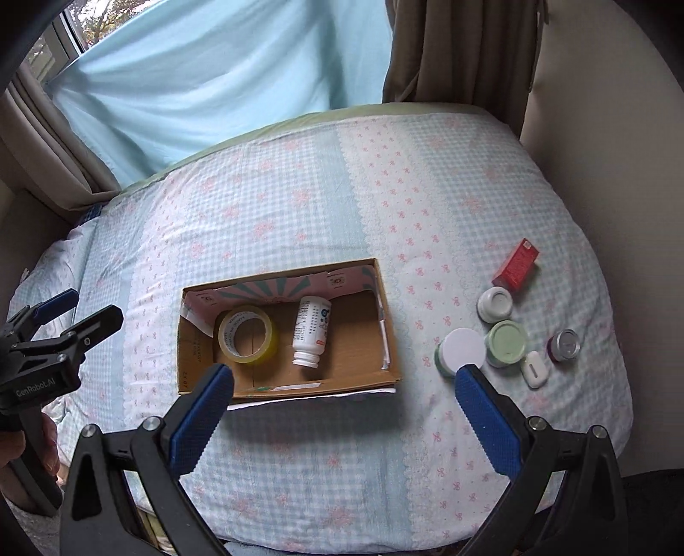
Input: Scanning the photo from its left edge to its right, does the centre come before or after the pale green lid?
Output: before
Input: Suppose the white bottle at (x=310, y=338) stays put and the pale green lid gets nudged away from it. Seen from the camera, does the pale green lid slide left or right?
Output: right
